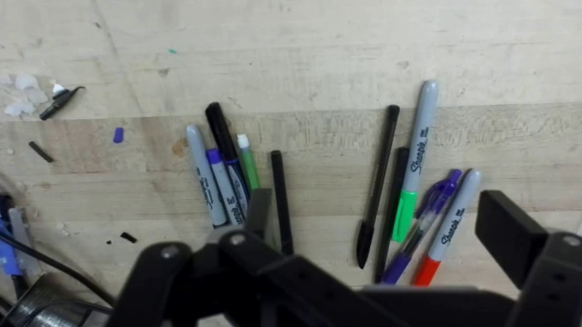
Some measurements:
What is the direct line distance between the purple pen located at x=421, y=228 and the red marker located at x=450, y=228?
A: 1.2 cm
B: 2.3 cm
B

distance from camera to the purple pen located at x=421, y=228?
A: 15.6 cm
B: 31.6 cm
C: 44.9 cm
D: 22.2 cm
B

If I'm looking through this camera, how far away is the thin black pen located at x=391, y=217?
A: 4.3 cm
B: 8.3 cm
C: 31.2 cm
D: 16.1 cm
C

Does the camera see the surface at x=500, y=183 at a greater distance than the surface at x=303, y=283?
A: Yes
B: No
A

